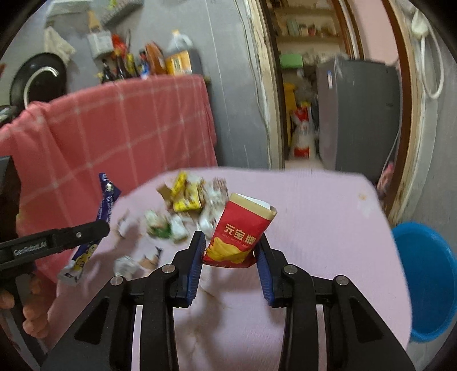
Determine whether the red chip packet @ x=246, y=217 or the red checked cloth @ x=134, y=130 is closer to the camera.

the red chip packet

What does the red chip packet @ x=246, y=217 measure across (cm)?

The red chip packet @ x=246, y=217: about 2.3 cm.

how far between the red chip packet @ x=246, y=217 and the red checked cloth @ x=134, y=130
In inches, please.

I get 14.1 in.

